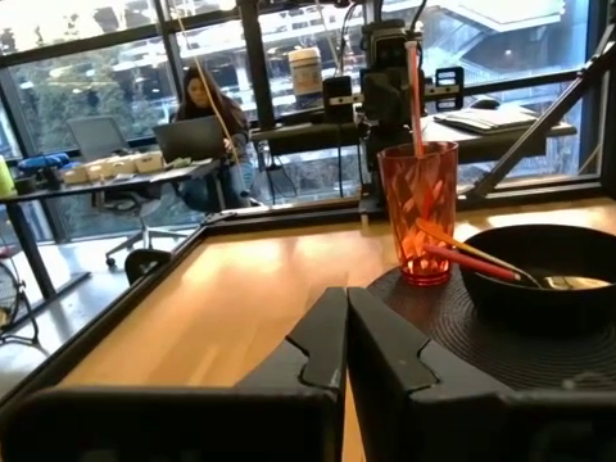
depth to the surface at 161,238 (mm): 3122
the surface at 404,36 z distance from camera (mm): 536
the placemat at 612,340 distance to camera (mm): 342
